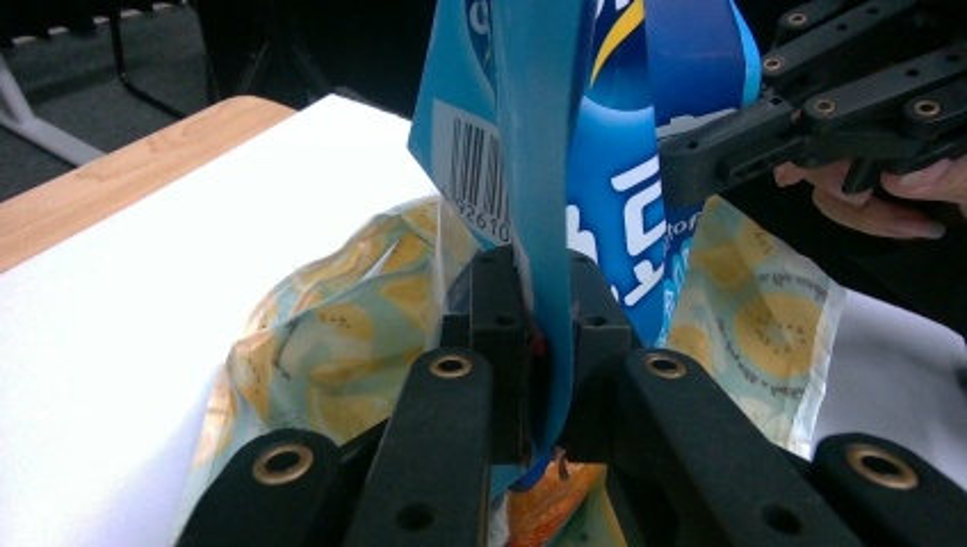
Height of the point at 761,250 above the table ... 7.6 cm
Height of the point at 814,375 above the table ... 4.8 cm
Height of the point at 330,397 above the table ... 2.1 cm
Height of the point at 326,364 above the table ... 3.4 cm
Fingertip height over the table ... 13.2 cm
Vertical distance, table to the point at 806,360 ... 5.0 cm
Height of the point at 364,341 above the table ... 3.8 cm
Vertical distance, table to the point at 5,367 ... 0.0 cm
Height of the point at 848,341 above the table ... 0.0 cm
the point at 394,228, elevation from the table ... 5.6 cm
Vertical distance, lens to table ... 21.6 cm
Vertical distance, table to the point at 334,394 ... 2.1 cm
